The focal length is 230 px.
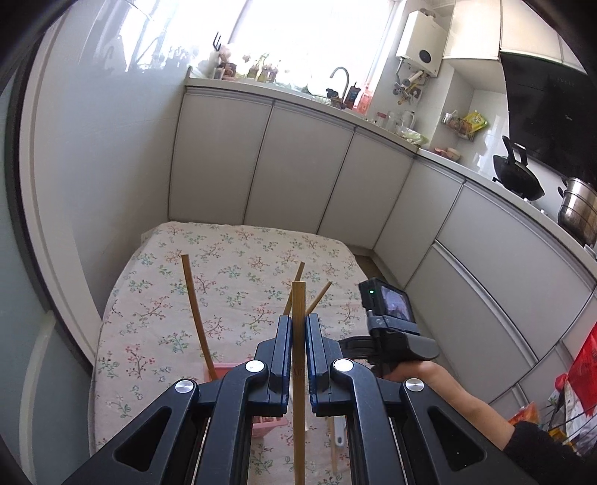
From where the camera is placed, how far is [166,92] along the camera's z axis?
1.730ft

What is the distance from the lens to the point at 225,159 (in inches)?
36.02

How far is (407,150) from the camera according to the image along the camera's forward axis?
1033mm

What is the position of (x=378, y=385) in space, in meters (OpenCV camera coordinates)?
(0.026, 0.041, 0.066)

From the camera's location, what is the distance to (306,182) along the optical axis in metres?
1.062

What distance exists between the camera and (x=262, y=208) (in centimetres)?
109.8

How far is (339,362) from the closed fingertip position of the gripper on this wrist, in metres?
0.054

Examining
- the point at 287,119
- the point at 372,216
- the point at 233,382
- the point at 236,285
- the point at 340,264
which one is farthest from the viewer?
the point at 372,216

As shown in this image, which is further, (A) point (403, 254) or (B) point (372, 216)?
(B) point (372, 216)

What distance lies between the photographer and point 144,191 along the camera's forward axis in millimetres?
644

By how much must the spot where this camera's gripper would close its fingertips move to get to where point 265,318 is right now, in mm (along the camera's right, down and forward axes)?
(-66, 72, 294)

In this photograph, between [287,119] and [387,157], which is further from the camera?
[387,157]

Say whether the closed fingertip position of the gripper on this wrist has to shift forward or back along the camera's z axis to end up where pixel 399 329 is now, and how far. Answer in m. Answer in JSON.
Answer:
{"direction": "forward", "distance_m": 0.103}

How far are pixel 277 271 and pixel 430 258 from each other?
777mm

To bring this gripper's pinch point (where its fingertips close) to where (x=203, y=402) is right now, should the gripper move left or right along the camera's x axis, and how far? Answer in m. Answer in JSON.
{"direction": "left", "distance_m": 0.032}

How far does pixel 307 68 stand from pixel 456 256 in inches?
58.21

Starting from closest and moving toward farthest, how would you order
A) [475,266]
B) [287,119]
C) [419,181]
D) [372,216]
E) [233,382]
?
[233,382], [475,266], [287,119], [419,181], [372,216]

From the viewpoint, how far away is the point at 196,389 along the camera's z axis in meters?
0.063

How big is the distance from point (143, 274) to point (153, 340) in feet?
0.498

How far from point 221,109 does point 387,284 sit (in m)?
0.943

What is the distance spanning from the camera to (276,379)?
0.073m

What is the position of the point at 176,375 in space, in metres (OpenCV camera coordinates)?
(-0.178, 0.163, 0.269)

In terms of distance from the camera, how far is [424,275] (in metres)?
0.979

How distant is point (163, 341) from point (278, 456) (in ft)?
0.794

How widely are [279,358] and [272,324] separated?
1.123ft

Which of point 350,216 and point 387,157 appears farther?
point 350,216

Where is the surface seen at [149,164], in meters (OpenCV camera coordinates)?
(-0.524, -0.341, 0.623)
